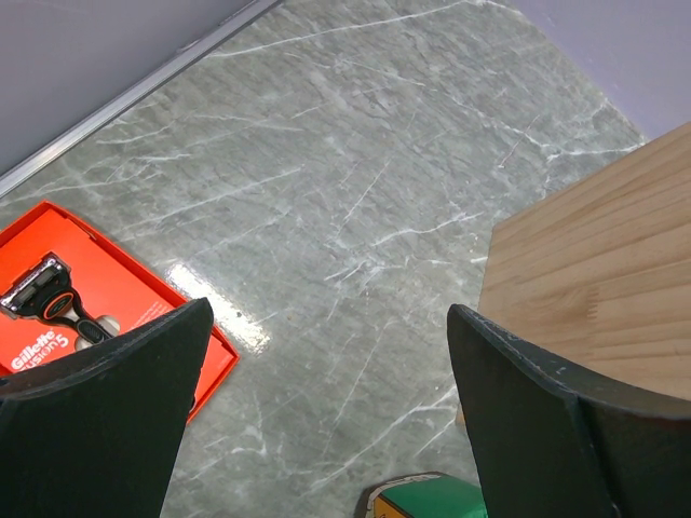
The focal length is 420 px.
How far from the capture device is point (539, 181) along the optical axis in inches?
18.49

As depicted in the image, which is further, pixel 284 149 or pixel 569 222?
pixel 284 149

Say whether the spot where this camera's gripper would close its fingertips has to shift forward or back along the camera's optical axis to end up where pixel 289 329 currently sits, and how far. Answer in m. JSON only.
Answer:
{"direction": "forward", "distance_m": 0.188}

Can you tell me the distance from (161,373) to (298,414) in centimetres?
23.0

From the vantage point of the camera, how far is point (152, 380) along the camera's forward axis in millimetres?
105

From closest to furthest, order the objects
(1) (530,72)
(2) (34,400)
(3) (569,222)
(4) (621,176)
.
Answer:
(2) (34,400), (4) (621,176), (3) (569,222), (1) (530,72)

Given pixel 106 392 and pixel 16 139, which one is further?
pixel 16 139

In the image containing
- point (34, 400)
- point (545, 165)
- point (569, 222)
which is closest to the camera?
point (34, 400)

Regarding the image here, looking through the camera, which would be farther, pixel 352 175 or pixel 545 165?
pixel 545 165

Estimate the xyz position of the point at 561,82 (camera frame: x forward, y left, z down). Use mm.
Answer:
(528, -275, -226)

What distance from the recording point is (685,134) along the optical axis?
0.260 m

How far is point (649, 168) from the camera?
0.275 m

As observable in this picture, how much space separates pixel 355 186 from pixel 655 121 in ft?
1.453

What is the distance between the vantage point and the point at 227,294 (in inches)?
12.97

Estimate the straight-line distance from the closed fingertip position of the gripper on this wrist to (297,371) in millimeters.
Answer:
196

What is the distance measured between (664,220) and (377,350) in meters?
0.219

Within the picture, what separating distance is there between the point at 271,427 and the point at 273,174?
0.681 ft

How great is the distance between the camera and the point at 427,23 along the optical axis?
1.569 feet

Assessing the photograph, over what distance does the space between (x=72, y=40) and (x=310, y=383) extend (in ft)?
0.993

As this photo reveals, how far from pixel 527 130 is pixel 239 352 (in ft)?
1.316

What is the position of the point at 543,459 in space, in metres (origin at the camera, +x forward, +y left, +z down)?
(0.077, -0.037, 0.036)

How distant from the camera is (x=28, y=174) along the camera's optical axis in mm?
306

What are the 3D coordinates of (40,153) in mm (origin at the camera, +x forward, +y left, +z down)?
(312, 227, -81)

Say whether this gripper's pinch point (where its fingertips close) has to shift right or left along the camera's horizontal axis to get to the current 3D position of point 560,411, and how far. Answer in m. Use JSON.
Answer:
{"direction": "right", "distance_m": 0.043}

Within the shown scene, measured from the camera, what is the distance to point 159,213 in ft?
1.079

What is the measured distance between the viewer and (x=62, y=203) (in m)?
0.309

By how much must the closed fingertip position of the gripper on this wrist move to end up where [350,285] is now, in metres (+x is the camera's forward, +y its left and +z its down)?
(0.215, -0.011, 0.003)
